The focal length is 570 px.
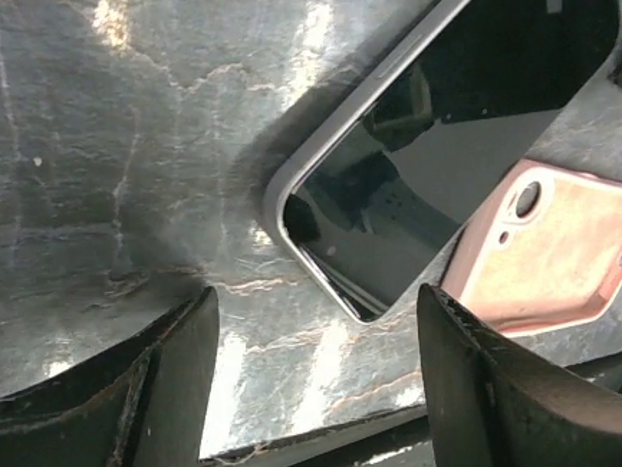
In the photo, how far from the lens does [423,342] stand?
0.14 metres

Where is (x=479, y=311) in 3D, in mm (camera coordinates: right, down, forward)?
(71, 33, 237)

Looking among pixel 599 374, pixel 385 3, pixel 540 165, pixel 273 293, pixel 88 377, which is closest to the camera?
pixel 88 377

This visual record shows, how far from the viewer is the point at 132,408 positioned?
86mm

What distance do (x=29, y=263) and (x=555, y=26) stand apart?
16.5 cm

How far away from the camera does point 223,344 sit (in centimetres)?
16.4

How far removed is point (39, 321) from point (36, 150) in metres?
0.04

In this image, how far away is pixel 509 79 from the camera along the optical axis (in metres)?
0.17

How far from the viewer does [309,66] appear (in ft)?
0.46

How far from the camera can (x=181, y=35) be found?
11.8 centimetres

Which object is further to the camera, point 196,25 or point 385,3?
point 385,3

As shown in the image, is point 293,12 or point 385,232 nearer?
point 293,12

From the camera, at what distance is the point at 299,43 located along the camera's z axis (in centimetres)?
13.5

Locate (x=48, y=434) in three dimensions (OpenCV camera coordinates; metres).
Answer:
(-0.028, 0.022, 0.061)

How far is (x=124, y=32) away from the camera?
111 mm

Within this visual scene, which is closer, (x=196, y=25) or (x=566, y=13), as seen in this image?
(x=196, y=25)

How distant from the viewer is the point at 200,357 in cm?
12.8

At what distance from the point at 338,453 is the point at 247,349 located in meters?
0.09

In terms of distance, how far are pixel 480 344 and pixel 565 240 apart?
0.587ft

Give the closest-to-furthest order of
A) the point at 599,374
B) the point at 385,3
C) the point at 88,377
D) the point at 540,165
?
1. the point at 88,377
2. the point at 385,3
3. the point at 540,165
4. the point at 599,374

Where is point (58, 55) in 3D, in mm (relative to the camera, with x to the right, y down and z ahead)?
(-48, -34, 106)

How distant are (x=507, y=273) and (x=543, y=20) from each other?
107 millimetres

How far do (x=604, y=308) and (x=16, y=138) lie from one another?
0.986ft
